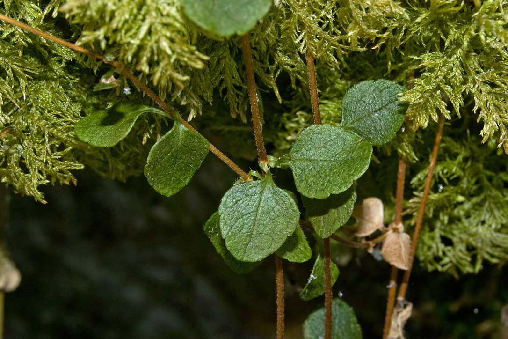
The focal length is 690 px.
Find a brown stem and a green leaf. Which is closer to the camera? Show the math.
Brown stem: at (423, 208), depth: about 10.2 cm
Green leaf: at (327, 160), depth: about 8.0 cm
Depths: 8.0 < 10.2
Closer: green leaf
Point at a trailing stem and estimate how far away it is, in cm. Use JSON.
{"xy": [326, 240], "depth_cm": 8.9}
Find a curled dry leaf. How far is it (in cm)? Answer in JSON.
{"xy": [399, 320], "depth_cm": 10.5}
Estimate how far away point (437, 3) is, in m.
0.08
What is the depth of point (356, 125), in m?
0.09
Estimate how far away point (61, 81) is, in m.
0.09
